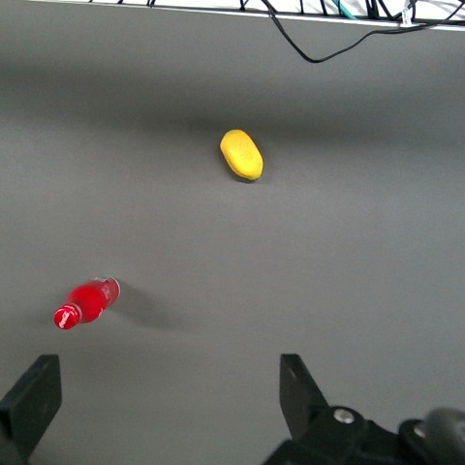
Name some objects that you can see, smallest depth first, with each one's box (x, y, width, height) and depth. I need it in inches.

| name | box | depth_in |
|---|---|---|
| red bottle | [54, 276, 66, 53] | 20.2 |
| yellow mango | [220, 130, 44, 50] | 22.9 |

